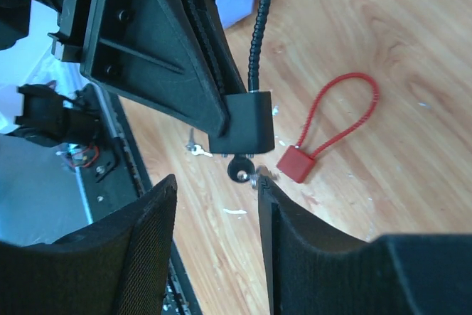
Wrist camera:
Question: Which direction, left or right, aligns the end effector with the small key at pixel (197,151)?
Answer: left

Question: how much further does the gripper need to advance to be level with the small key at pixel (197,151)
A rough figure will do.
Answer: about 0.19 m

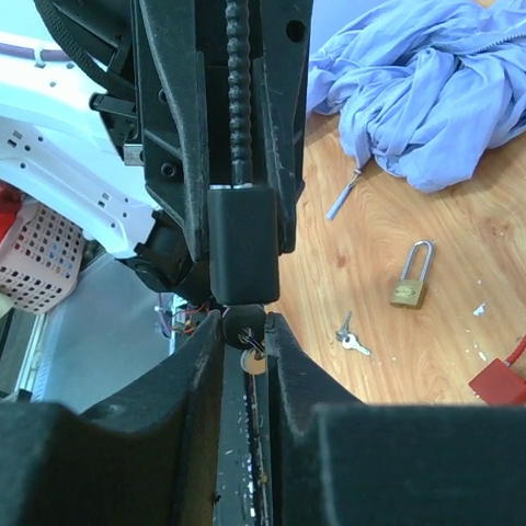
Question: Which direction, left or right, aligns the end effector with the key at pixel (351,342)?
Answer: right

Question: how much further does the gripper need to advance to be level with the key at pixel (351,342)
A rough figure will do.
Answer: about 0.16 m

